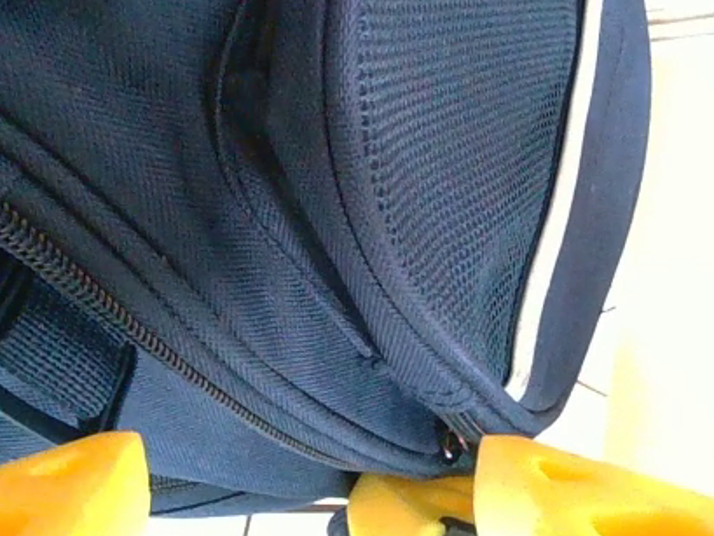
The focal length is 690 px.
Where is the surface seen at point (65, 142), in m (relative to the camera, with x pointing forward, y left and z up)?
(0.085, 0.038, 0.016)

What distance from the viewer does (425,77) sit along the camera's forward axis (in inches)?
4.94

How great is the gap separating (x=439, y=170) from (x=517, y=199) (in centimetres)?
3.7

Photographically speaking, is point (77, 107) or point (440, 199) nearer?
point (77, 107)

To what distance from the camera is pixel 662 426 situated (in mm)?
693

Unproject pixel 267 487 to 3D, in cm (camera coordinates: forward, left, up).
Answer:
(17.4, 2.2, -5.4)

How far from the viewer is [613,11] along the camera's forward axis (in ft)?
0.717

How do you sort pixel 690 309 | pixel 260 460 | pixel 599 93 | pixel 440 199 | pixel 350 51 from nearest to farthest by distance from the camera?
pixel 350 51 → pixel 440 199 → pixel 260 460 → pixel 599 93 → pixel 690 309

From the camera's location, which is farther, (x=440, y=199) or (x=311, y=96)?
(x=440, y=199)

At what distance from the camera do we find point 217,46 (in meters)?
0.102

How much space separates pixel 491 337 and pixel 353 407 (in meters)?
0.034

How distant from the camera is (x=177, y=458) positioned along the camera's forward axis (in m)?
0.149

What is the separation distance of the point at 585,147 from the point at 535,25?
42 millimetres

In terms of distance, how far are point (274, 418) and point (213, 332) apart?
2.8 centimetres

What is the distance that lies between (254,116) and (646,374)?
686mm

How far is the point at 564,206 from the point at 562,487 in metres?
0.114

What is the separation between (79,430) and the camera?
126 millimetres

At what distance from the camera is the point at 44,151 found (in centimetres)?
8.4

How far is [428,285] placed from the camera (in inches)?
5.08

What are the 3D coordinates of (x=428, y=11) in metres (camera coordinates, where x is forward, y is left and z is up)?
(0.125, -0.013, 0.047)

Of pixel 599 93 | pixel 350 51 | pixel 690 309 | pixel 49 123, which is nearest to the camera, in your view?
pixel 49 123

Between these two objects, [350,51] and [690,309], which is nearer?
[350,51]

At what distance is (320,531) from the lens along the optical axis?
292 millimetres
